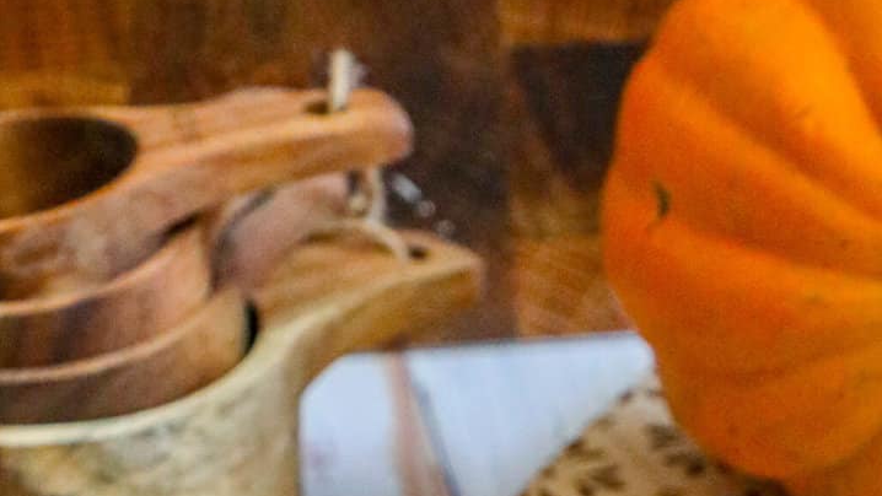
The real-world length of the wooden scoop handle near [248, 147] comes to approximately 7 centimeters.
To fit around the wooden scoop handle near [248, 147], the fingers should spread 2 centimeters.
